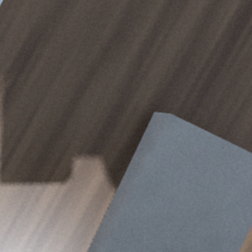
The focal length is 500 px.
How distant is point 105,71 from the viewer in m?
0.184

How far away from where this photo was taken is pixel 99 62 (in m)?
0.184

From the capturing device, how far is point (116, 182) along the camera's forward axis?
0.186 metres

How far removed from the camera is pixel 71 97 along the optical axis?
184mm

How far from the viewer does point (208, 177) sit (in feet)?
0.493

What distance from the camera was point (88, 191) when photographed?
18.6 centimetres

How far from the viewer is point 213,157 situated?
0.493 feet
